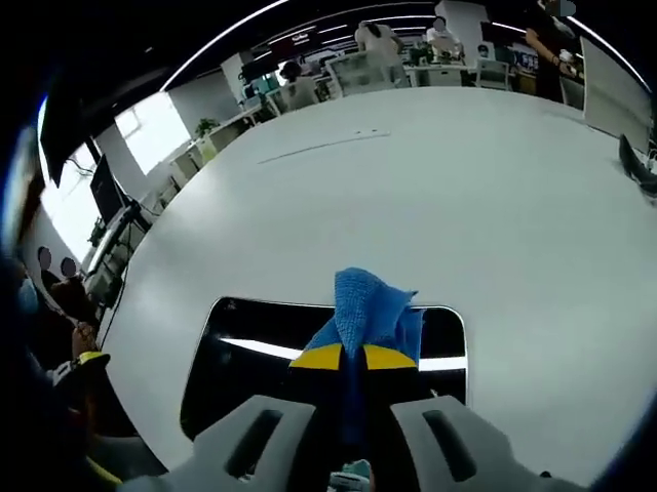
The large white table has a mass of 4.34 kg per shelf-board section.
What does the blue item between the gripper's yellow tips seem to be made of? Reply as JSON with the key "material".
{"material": "fabric"}

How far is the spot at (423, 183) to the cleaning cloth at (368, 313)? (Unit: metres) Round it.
0.19 metres

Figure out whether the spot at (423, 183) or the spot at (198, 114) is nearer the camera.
the spot at (423, 183)

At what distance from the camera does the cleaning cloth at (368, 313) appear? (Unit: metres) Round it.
0.11 metres

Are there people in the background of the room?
Yes, several people.

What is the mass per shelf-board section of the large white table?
The large white table has a mass of 4.34 kg per shelf-board section.

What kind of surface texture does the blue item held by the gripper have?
A fine, bumpy woven texture

